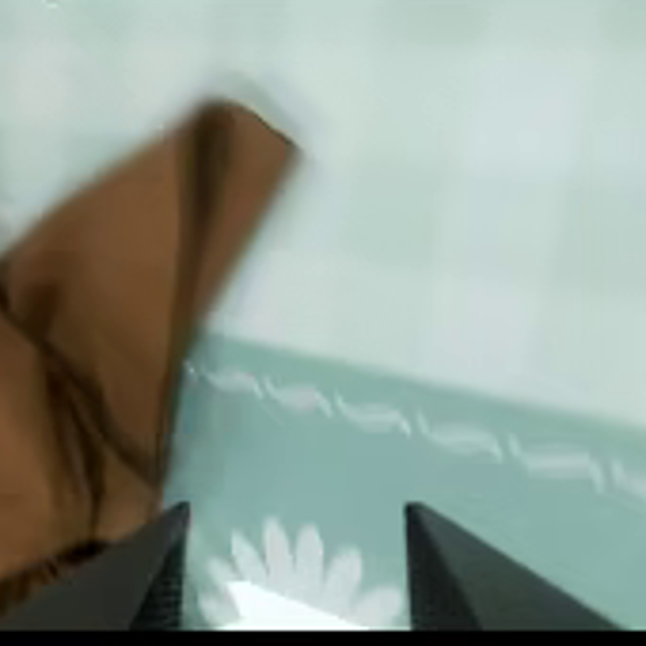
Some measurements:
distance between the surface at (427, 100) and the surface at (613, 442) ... 12.8cm
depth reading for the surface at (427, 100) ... 29.9cm
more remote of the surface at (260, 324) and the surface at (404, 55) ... the surface at (260, 324)
